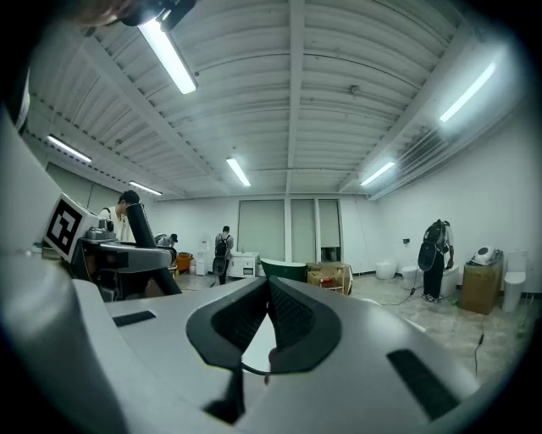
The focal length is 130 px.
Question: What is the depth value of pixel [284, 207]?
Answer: 165.4 in

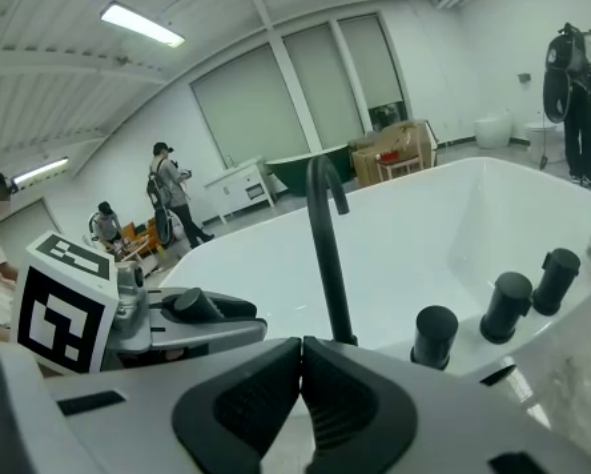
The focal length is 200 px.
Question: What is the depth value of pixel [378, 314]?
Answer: 30.3 in

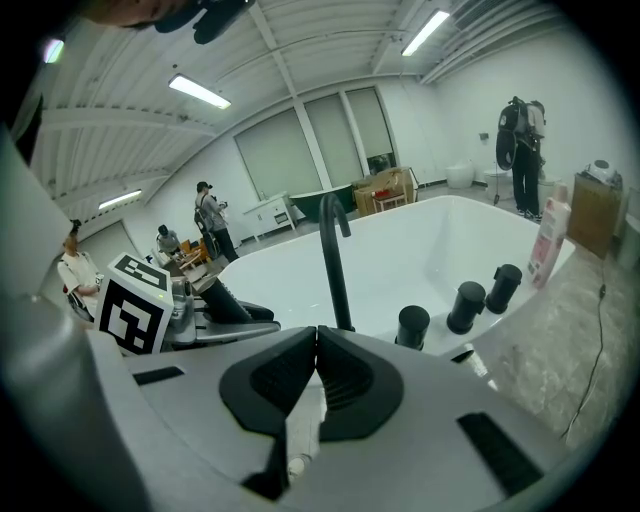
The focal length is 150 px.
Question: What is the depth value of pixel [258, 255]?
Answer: 35.6 in

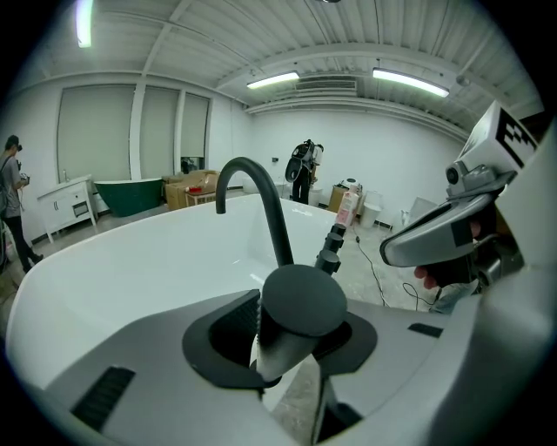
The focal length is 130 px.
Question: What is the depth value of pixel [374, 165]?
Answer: 95.6 in

